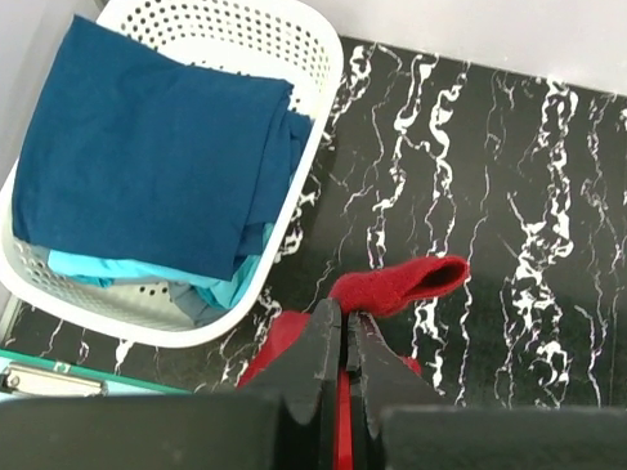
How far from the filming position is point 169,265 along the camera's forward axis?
422 millimetres

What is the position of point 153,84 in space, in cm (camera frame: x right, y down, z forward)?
(-15.2, -14.4, 49.7)

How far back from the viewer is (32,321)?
0.504 meters

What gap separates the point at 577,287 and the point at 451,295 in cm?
13.5

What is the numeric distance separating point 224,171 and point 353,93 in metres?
0.201

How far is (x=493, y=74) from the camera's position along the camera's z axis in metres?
0.582

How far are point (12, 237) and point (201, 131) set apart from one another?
0.613 feet

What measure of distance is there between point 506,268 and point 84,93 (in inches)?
17.21

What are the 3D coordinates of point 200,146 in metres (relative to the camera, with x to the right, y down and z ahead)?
(-0.102, -0.081, 0.470)

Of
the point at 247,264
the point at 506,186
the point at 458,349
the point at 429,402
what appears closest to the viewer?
the point at 429,402

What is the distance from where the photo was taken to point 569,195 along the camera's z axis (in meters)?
0.534

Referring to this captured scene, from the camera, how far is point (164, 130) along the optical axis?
18.82 inches

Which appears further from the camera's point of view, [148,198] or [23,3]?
[23,3]

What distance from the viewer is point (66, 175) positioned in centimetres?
45.6

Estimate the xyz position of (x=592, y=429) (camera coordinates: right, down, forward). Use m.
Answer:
(0.018, 0.013, 0.031)

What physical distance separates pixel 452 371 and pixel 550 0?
374 millimetres

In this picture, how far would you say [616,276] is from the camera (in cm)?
50.4

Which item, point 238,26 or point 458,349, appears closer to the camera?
point 458,349

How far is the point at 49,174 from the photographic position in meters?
0.454

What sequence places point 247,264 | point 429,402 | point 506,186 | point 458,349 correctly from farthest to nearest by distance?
point 506,186 > point 458,349 > point 247,264 > point 429,402

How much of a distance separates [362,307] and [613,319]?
0.462m

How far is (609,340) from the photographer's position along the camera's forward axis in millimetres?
485

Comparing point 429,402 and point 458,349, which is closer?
point 429,402
